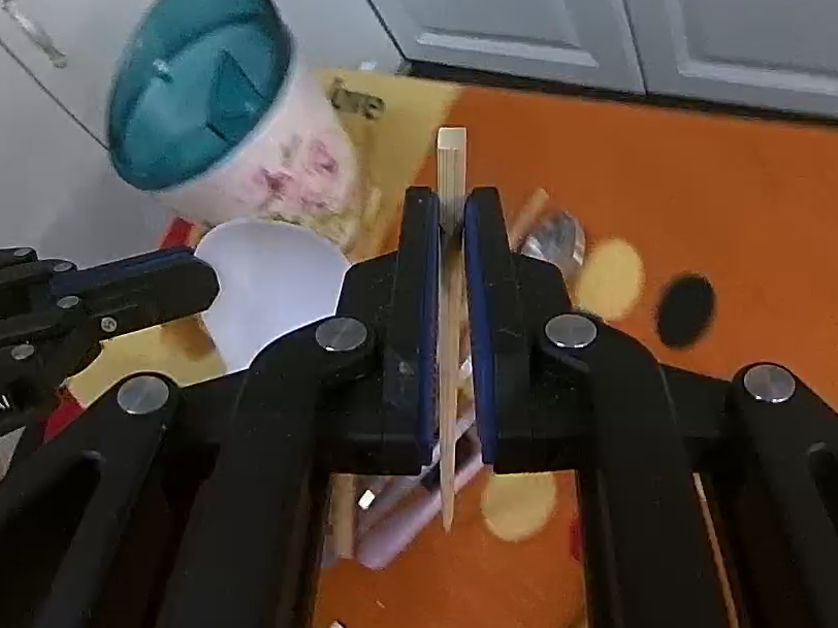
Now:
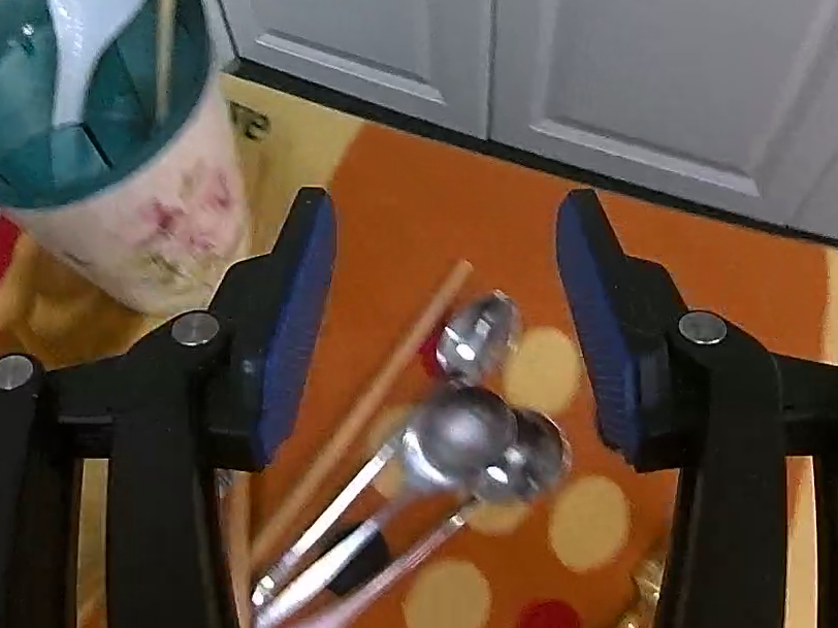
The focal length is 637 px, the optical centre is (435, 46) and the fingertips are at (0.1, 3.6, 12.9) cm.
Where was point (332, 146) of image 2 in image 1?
[433, 113]
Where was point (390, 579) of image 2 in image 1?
[472, 473]
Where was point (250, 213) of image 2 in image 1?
[364, 178]
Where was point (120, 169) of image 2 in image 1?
[229, 147]
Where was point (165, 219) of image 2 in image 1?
[274, 183]
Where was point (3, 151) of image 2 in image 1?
[154, 156]
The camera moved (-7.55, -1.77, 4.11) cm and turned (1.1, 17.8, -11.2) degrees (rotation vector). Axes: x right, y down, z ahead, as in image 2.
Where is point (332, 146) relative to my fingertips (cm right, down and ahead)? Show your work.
Match in image 1: (433, 113)
Lens distortion: small
Without the rotation = (433, 113) rotated by (-1.1, -17.8, 11.2) degrees = (214, 107)
Shift in x = 214 − 332 = -118 px
Pixels from centre = 214 − 435 = -221 px
Depth = (focal length × move right − pixels from centre × move ahead) ÷ shift = (637 × (-7.55) − (-221) × 4.11) ÷ (-118) = (-4809.35 − (-908.31)) ÷ (-118) = -3901.04 ÷ (-118) = 33.1 cm
Right of the camera = (x − centre x) × depth ÷ focal length = (332 − 435) × 33.1 ÷ 637 = -5.4 cm
Down from the camera = (y − centre y) × depth ÷ focal length = (146 − 46) × 33.1 ÷ 637 = 5.2 cm
Offset = (right, down, depth) − fingertips = (-5.4, 5.2, 33.1) − (0.1, 3.6, 12.9) = (-5.5, 1.6, 20.2) cm
If I closed now, would that point be between the fingertips? no
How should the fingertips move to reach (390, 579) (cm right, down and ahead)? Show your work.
Match in image 1: (472, 473)
Lens distortion: large, but it has little effect on this depth
Without the rotation = (472, 473) rotated by (-1.1, -17.8, 11.2) degrees = (178, 493)
Shift in x = 178 − 390 = -212 px
Pixels from centre = 178 − 435 = -257 px
Depth = (focal length × move right − pixels from centre × move ahead) ÷ shift = (637 × (-7.55) − (-257) × 4.11) ÷ (-212) = (-4809.35 − (-1056.27)) ÷ (-212) = -3753.08 ÷ (-212) = 17.7 cm
Right of the camera ≈ -1.7 cm
Down from the camera ≈ 20.1 cm
Offset = (right, down, depth) − fingertips = (-1.7, 20.1, 17.7) − (0.1, 3.6, 12.9) = (-1.8, 16.5, 4.8) cm
If I closed now, would that point be between the fingertips? no
